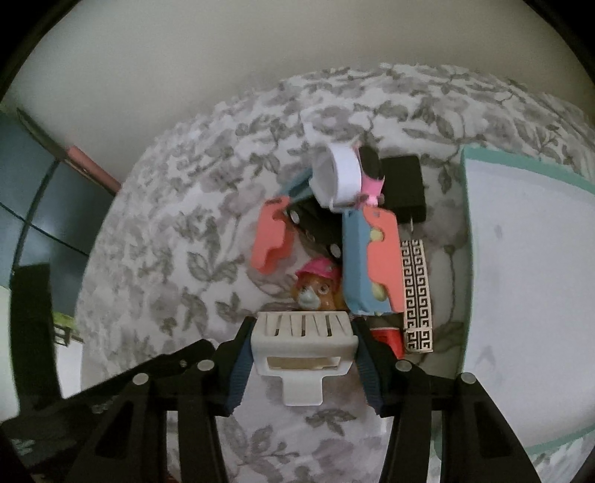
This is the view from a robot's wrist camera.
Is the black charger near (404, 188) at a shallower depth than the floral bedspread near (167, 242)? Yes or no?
Yes

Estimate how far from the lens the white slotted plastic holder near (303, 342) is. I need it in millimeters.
Around 102mm

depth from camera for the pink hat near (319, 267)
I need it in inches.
Around 5.8in

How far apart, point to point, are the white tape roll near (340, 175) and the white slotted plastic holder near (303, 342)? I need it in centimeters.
Around 10.8cm

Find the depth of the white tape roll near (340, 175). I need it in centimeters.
Around 14.5cm

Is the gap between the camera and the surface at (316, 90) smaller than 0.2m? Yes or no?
No

